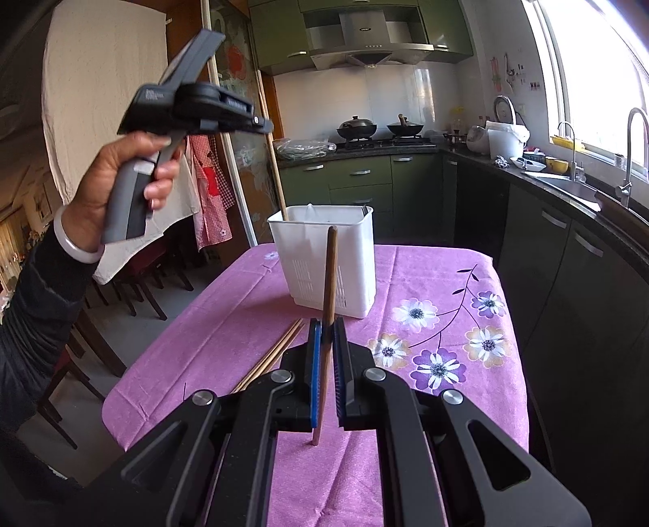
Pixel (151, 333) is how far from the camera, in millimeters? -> Roughly 1508 millimeters.
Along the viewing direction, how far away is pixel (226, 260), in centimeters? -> Roughly 157.4 centimeters.
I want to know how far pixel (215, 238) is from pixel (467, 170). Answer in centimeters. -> Roughly 150.8 centimeters.
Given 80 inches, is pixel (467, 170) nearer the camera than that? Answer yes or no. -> Yes.
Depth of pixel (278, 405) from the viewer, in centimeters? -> Roughly 7.2 centimeters.
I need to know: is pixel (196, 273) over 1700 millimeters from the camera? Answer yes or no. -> Yes.
